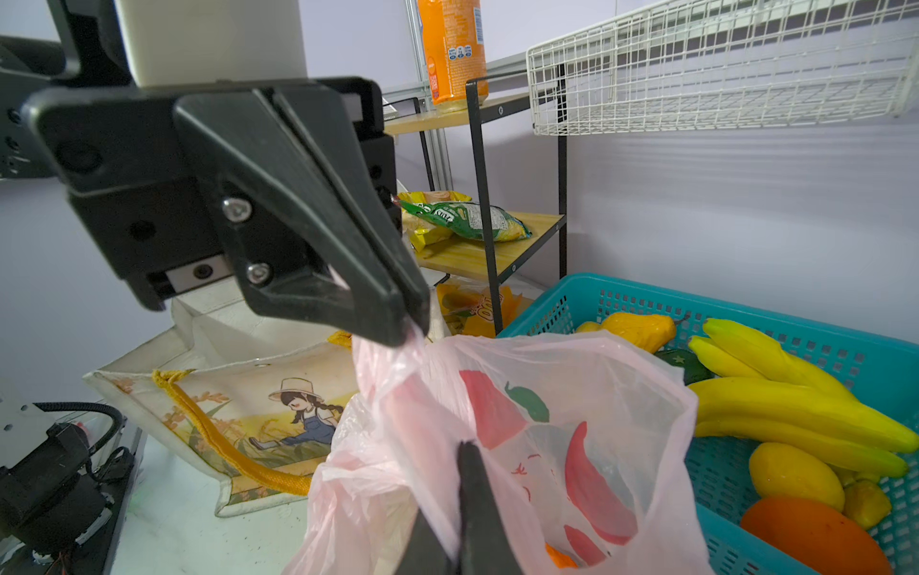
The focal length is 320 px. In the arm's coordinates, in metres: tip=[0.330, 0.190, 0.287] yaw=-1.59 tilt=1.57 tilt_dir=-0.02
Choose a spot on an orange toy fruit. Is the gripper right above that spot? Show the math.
Orange toy fruit: pixel (799, 525)
Spot straight below the gripper: (450, 463)
Offset right in the image ≈ 0.220 m
Offset up in the image ≈ 0.066 m (measured in the arm's xy plane; from this camera angle, the point appears below the landing spot)
Image right, in the arm's axes = (cos(yaw), sin(yaw)) = (cos(-1.59), sin(-1.59)) = (-0.019, -1.000)
Image up, in the arm's axes = (-sin(yaw), cos(yaw)) = (1.000, -0.019)
Move = offset right × image right + offset up × image up = 0.220 × (-0.019, -1.000) + 0.066 × (1.000, -0.019) = (0.062, -0.221) m
Goal = tip + move = (0.330, 0.190) + (0.062, -0.221) = (0.392, -0.031) m
Length of the move = √(0.062² + (-0.221)²) = 0.230 m
Lined up (within 0.02 m)? 0.230 ≥ 0.02, so no
